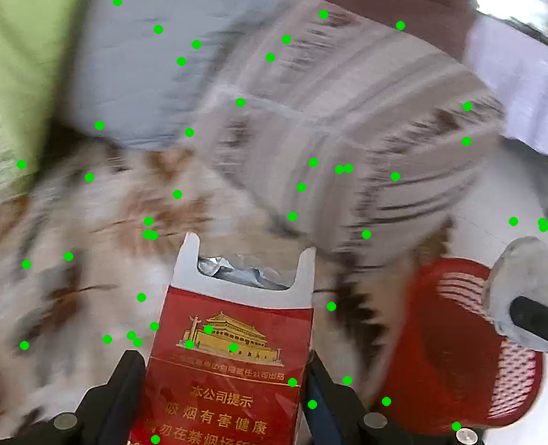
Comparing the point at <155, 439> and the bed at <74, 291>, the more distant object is the bed at <74, 291>.
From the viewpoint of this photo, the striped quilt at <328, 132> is 34.4 cm away.
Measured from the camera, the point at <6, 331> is 26.2 cm away.
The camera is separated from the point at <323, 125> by 35.4 cm.
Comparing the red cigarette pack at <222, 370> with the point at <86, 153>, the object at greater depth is the point at <86, 153>.
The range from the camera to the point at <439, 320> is 39.7 cm.
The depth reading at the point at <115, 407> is 7.0 cm.
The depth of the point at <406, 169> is 29.2 cm.
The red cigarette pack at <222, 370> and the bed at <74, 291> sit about 29.6 cm from each other.
